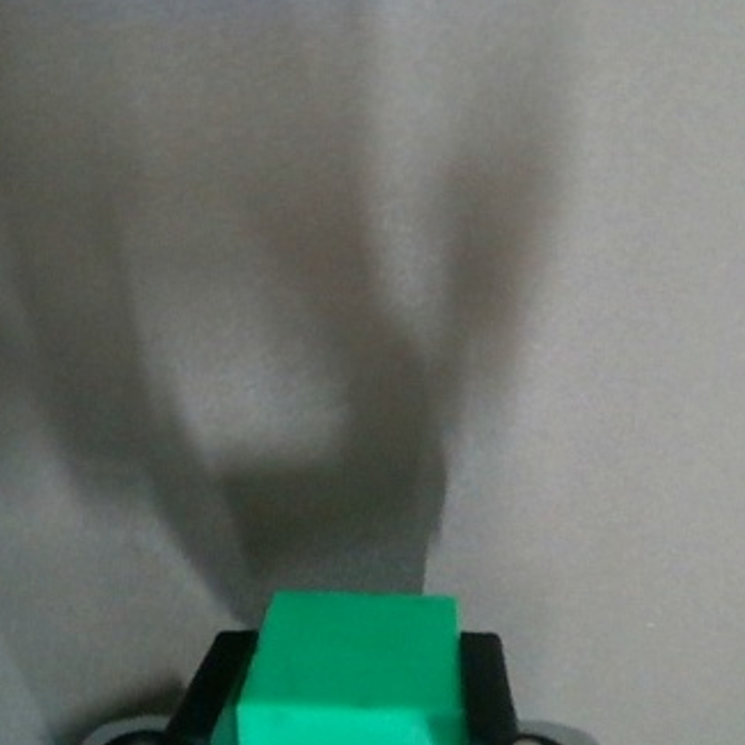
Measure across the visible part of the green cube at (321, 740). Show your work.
Actual size ≈ 3.3 cm
Endpoints: (234, 740), (466, 740)
Size in pixels = 466 - 234 = 232 px
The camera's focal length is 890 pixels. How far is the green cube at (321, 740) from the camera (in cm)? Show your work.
Depth = focal length · actual size / size in pixels = 890 · 3.3 / 232 = 12.7 cm
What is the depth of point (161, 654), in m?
0.19
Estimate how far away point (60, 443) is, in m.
0.16
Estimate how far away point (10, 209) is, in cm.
13.9
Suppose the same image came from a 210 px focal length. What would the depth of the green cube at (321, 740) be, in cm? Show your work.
Depth = focal length · actual size / size in pixels = 210 · 3.3 / 232 = 3.0 cm
